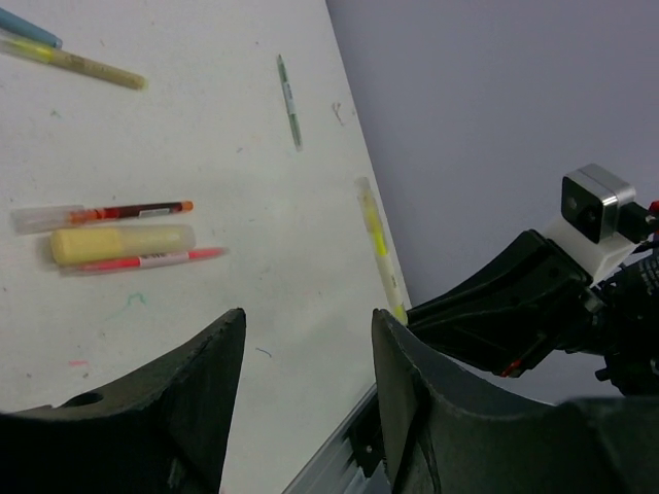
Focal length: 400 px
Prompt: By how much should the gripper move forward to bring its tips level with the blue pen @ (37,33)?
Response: 22.7 centimetres

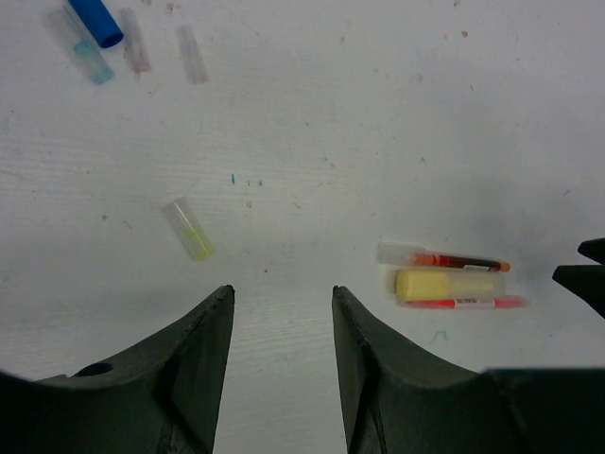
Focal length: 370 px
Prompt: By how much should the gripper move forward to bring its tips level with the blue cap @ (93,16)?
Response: 13.5 centimetres

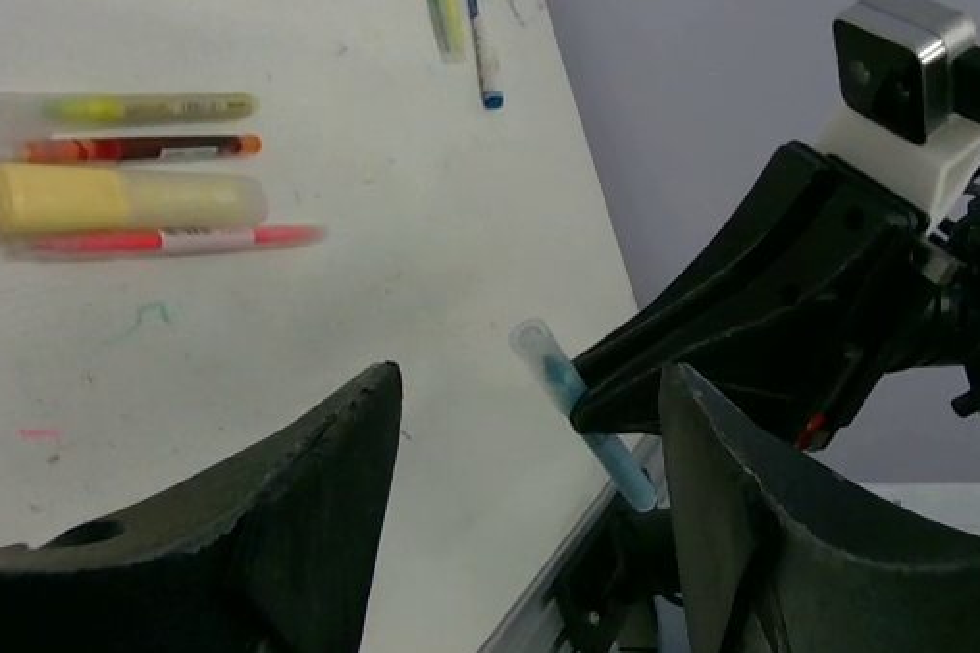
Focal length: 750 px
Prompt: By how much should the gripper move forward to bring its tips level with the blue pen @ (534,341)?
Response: 5.3 centimetres

